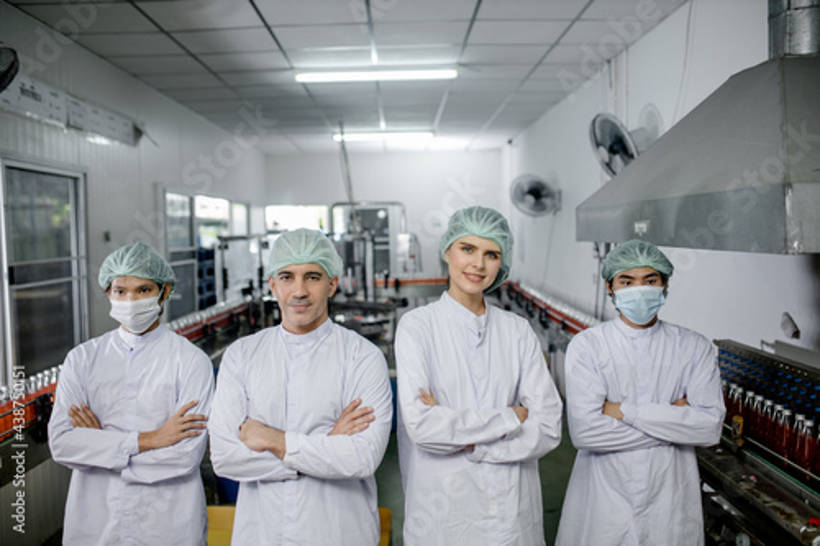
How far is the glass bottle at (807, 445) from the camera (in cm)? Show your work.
Edges: (809, 419), (803, 468)
Actual size ≈ 14.3 cm
Size in pixels = √((809 − 803)² + (468 − 419)²) = 49 px
Focal length ≈ 560 px
Depth = focal length × actual size ÷ size in pixels = 560 × 14.3 ÷ 49 = 163.4 cm
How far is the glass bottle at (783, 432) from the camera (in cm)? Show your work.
Edges: (786, 408), (780, 455)
Actual size ≈ 14.3 cm
Size in pixels = √((786 − 780)² + (455 − 408)²) = 47 px
Depth = focal length × actual size ÷ size in pixels = 560 × 14.3 ÷ 47 = 170.4 cm
